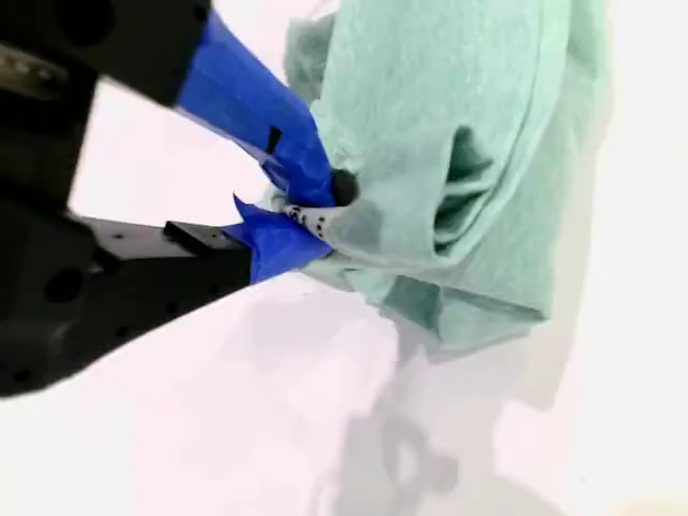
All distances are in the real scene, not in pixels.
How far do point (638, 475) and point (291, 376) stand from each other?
131mm

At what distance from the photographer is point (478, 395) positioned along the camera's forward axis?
6.29 inches

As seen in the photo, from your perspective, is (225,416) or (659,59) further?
(225,416)

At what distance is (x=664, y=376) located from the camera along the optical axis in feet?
0.434

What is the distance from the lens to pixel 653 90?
15.2 cm

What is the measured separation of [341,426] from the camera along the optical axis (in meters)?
0.184

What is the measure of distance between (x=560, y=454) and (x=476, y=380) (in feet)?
0.109

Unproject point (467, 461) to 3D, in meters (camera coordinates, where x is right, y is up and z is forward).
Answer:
(0.033, -0.078, 0.157)

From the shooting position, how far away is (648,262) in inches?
5.54

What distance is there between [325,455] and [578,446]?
94 mm

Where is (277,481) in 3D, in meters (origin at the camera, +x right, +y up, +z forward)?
(-0.037, -0.106, 0.195)

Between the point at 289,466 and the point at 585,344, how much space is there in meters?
0.129

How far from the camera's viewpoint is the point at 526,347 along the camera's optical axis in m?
0.154

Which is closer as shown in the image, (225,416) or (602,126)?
(602,126)

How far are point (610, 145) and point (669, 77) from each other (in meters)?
0.027

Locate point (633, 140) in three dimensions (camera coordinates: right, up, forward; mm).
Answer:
(85, 38, 151)

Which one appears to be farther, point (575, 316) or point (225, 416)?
point (225, 416)

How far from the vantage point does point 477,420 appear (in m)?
0.158

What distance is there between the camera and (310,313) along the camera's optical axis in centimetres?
21.1

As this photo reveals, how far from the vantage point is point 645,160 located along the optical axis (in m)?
0.148
